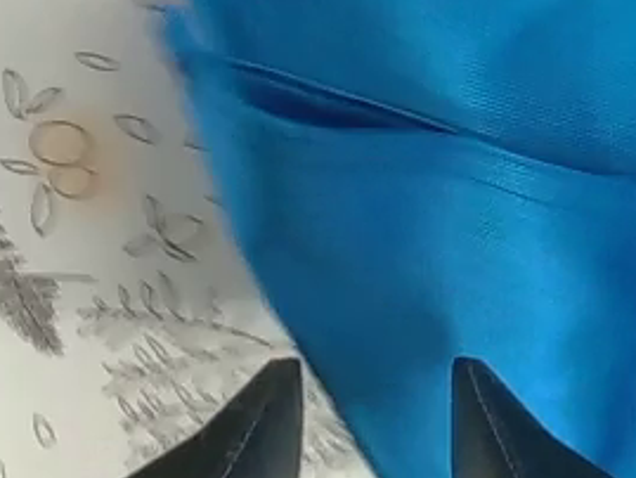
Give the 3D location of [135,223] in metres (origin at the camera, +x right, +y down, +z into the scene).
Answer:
(-0.030, -0.002, 0.157)

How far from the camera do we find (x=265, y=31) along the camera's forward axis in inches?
5.60

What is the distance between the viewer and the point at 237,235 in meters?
0.160

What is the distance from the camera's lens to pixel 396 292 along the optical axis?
16.6 centimetres

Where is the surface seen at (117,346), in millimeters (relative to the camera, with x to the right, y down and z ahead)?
(-36, 19, 168)

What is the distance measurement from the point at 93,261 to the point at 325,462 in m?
0.063

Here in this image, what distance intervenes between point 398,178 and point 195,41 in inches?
1.55

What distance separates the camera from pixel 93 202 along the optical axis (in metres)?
0.155

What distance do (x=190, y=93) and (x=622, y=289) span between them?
0.281 ft

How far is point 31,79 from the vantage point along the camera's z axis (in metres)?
0.144

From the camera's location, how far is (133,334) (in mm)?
167

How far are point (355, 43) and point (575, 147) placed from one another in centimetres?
4.3

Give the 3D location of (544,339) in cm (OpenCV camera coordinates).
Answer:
(4.3, 1.9, 17.1)

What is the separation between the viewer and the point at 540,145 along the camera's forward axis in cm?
15.5

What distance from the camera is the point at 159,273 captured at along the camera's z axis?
16.2 cm

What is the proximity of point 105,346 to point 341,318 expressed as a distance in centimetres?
4.2

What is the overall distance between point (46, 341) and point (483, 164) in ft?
0.269

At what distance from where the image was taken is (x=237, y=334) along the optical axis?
17.0cm
